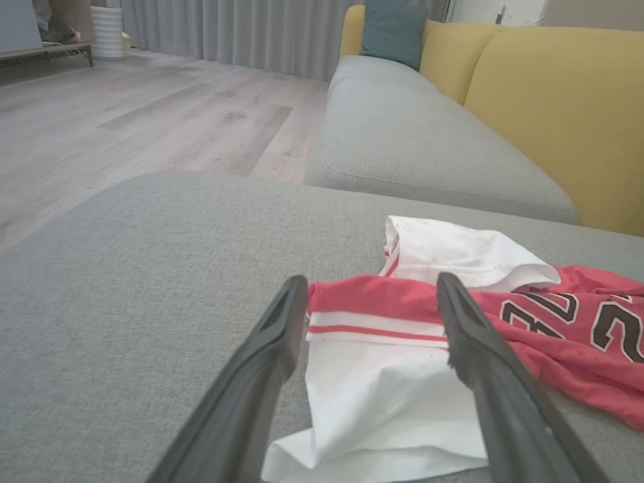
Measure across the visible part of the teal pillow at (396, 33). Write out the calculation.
Actual size ≈ 42.9 cm
Edge pixels: (363, 28), (422, 37)
Size in pixels = √((422 - 363)² + (37 - 28)²) = 60 px
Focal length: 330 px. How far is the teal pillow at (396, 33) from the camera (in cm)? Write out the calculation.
Depth = focal length · actual size / size in pixels = 330 · 42.9 / 60 = 235.9 cm
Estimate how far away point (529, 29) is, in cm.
114.1
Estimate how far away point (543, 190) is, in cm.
66.0
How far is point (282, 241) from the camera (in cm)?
30.1
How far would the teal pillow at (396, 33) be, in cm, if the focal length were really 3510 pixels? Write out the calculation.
Depth = focal length · actual size / size in pixels = 3510 · 42.9 / 60 = 2509.7 cm
